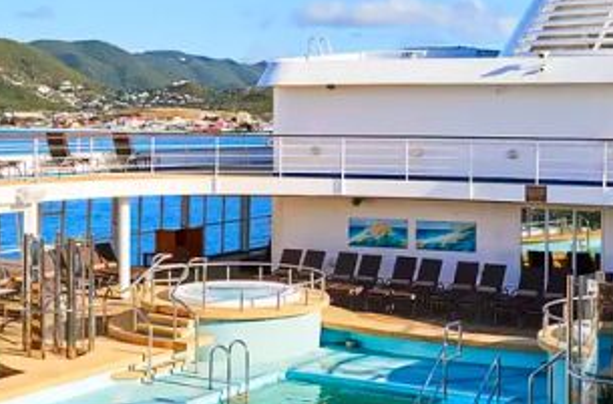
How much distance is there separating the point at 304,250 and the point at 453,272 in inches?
106

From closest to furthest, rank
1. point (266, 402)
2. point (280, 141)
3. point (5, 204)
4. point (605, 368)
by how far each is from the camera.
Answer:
point (605, 368) → point (266, 402) → point (5, 204) → point (280, 141)

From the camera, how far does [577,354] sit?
8971mm

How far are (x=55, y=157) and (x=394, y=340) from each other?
729cm

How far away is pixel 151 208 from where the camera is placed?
55.7 m

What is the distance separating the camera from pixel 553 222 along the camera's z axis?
17249 millimetres

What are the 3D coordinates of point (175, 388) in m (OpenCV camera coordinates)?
(-1.49, 2.13, 13.05)

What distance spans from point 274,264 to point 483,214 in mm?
3521

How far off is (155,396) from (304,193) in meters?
6.11

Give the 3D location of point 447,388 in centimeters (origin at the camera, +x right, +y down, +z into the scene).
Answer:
(165, 217, 1319)

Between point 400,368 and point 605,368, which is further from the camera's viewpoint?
point 400,368

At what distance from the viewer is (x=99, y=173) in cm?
1890

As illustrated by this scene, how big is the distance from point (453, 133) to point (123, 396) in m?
7.62

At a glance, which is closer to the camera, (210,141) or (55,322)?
(55,322)

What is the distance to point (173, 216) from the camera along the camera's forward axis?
53.1m

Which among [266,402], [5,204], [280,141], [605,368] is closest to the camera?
[605,368]

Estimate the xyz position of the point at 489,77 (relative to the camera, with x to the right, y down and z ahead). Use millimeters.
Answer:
(2848, -1935, 17126)

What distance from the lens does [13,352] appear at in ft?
45.1

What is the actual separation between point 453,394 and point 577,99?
5877 millimetres

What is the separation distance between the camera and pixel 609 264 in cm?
1659

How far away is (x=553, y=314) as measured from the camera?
1377cm

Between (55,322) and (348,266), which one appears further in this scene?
(348,266)

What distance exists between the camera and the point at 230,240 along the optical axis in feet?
194
